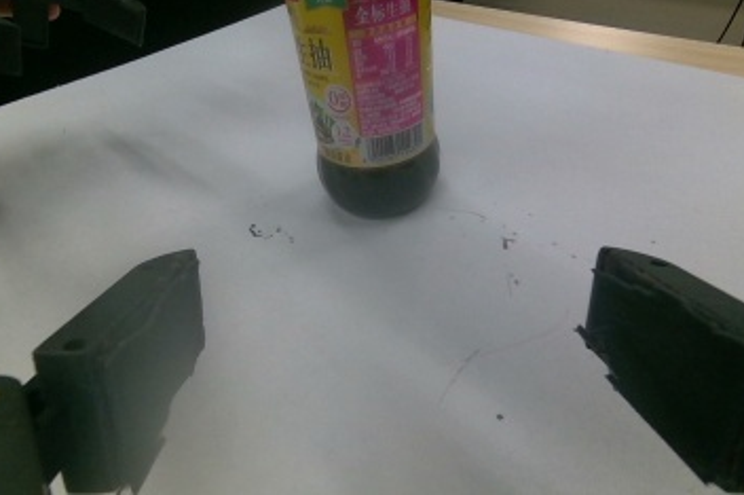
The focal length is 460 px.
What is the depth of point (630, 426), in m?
0.15
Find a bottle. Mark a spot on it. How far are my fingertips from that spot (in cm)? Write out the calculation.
Where the fingertips would meet: pixel (388, 267), depth ≈ 11.2 cm
Bottle: pixel (370, 104), depth ≈ 19.5 cm
Ahead = object depth − fingertip depth = 19.5 − 11.2 = 8.3 cm
Right of the fingertips ≈ -0.1 cm
Down from the fingertips ≈ -6.4 cm
Distance = √(ahead² + right² + down²) = √(8.3² + (-0.1)² + (-6.4)²) = 10.5 cm
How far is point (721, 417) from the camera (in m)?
0.07
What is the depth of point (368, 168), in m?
0.22
